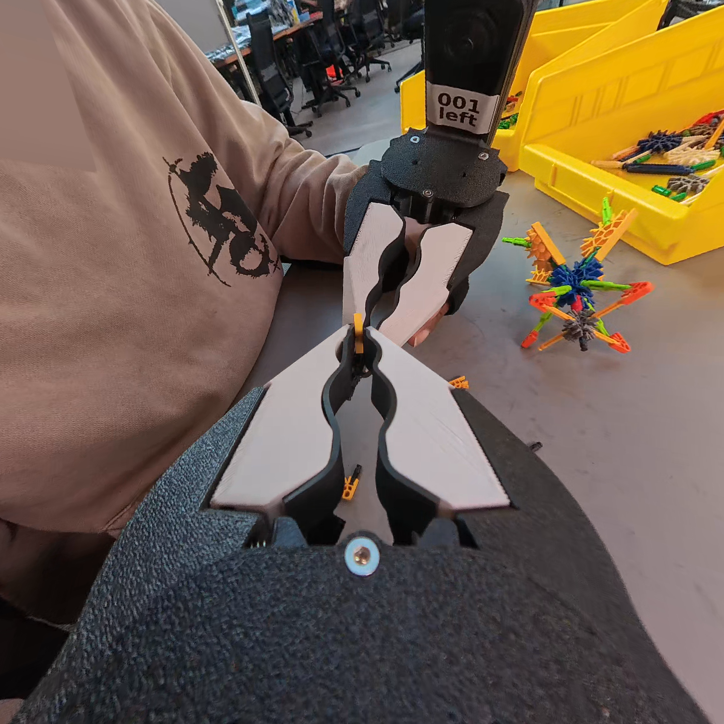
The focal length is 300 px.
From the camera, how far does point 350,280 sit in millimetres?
171

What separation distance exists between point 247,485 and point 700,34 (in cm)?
54.5

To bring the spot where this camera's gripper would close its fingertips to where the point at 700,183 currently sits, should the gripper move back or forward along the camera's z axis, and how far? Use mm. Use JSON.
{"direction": "forward", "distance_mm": 129}

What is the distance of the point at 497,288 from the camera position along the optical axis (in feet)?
0.933

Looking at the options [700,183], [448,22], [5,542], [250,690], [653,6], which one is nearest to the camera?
[250,690]

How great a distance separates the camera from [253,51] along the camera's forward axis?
2.647 meters

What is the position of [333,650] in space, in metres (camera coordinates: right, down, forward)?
(-0.004, 0.040, 0.042)

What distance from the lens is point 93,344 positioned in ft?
0.672

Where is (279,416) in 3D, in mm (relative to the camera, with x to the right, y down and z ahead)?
(-23, 15, 86)

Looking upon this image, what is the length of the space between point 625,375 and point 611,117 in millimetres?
319

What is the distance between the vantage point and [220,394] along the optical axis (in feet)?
0.892

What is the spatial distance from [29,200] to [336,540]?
0.277 m

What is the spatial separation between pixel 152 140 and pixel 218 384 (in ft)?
0.690

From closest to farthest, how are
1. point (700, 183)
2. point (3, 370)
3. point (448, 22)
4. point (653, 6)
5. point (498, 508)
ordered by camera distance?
point (498, 508) < point (448, 22) < point (3, 370) < point (700, 183) < point (653, 6)

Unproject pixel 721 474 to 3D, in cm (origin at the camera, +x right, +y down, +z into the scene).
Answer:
(18.8, 5.9, 15.9)

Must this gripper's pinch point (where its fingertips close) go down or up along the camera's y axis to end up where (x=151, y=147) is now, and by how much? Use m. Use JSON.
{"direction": "up", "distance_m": 0.163}

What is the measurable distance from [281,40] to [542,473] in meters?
4.989

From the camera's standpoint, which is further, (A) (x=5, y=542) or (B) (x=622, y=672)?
(A) (x=5, y=542)

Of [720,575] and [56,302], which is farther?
[56,302]

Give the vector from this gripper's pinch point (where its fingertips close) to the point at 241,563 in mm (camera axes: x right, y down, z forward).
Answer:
(-20, 48, -102)

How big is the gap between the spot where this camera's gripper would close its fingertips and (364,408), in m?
0.104

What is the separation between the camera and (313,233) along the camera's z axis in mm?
357

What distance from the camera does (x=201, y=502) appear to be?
6.4 cm

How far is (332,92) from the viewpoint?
3923 mm

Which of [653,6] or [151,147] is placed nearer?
[151,147]

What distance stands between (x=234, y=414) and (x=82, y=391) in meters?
0.184

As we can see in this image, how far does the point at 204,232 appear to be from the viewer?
0.283m
